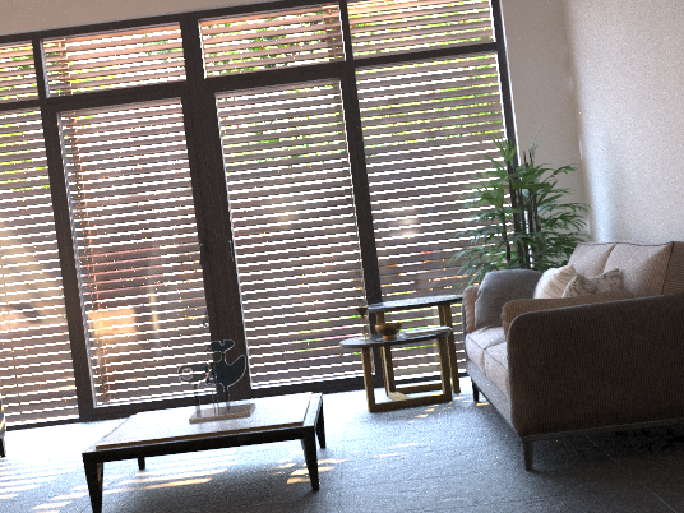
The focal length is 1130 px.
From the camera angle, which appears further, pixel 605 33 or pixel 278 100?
pixel 278 100

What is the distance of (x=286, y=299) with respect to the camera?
8.42 m

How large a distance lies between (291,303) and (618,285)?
3540mm

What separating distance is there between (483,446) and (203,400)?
3.27 meters

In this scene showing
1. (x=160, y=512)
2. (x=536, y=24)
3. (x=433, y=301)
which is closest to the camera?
(x=160, y=512)

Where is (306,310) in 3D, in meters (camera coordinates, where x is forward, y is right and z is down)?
(8.42, -0.26, 0.41)

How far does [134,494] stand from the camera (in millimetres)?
5428

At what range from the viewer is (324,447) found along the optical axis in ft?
20.0

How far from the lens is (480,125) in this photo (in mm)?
8390

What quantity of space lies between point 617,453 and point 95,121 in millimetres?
4940

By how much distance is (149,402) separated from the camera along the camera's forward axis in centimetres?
837

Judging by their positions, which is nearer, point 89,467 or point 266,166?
point 89,467

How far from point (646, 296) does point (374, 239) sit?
3.49 meters

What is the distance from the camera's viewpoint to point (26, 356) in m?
8.45

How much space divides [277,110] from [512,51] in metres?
1.77

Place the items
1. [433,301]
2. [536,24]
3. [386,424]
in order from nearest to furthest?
[386,424], [433,301], [536,24]

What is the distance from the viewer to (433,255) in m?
8.40

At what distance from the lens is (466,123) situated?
8392mm

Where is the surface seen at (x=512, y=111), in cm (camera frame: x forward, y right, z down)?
(830, 125, -106)

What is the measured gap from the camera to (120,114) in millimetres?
8423

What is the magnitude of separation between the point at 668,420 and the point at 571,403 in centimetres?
44

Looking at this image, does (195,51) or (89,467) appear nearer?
(89,467)

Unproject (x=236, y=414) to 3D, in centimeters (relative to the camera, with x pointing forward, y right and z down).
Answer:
(544, -51, 76)
